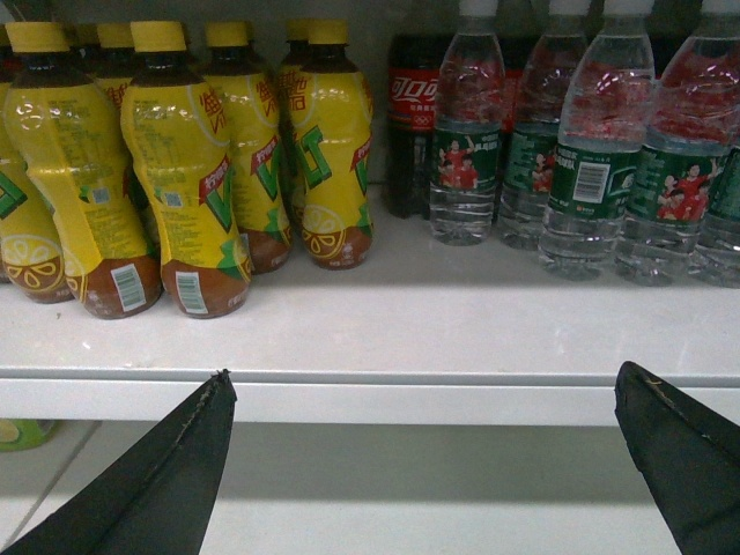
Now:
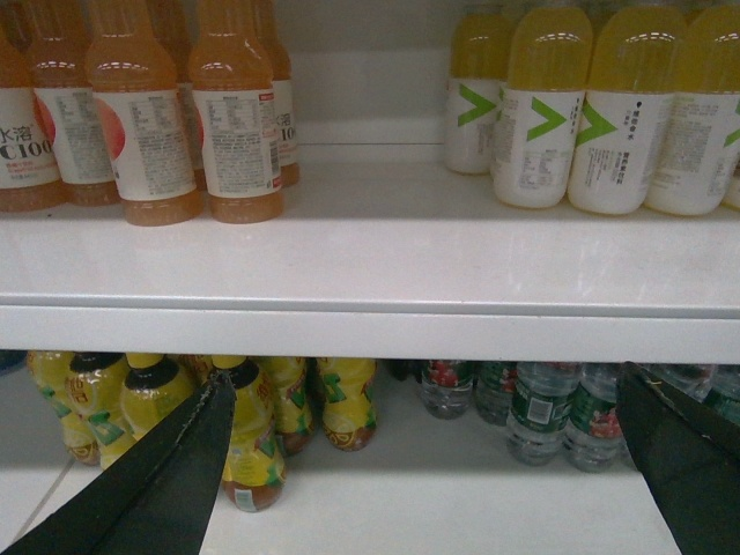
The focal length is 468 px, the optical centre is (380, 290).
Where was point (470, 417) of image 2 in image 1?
[490, 244]
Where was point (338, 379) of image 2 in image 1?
[320, 139]
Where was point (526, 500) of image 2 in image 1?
[573, 308]
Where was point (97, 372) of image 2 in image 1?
out of view
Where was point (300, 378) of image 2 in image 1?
[269, 145]
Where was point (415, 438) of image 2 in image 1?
[422, 260]
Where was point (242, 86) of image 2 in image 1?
out of view
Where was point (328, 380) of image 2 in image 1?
[307, 143]
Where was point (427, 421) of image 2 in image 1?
[436, 247]
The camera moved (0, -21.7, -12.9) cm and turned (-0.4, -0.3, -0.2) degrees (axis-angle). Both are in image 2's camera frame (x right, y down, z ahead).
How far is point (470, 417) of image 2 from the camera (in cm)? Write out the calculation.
Same point in image 1: (490, 244)
Lens distortion: small
With the camera's turn undone = (490, 244) rotated by (0.4, 0.3, 0.2) degrees = (493, 241)
Shift in y = 241 - 417 = -176 px
Pixels from centre = 241 - 290 = -49 px
Depth = (focal length · move down - pixels from centre · move ahead) / shift = (468 · (-21.7) - (-49) · (-12.9)) / (-176) = (-10155.6 - 632.1) / (-176) = -10787.7 / (-176) = 61.3 cm
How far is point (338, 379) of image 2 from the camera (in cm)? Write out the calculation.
Same point in image 1: (320, 139)
Lens distortion: small
With the camera's turn undone = (320, 139) rotated by (0.4, 0.3, 0.2) degrees = (323, 135)
Shift in y = 135 - 379 = -244 px
Pixels from centre = 135 - 290 = -155 px
Depth = (focal length · move down - pixels from centre · move ahead) / shift = (468 · (-21.7) - (-155) · (-12.9)) / (-244) = (-10155.6 - 1999.5) / (-244) = -12155.1 / (-244) = 49.8 cm
